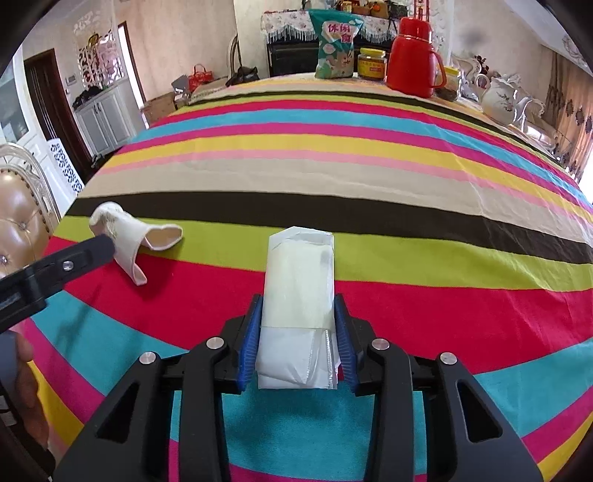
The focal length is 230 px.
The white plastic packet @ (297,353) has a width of 35 mm.
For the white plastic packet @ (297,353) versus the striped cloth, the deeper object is the striped cloth.
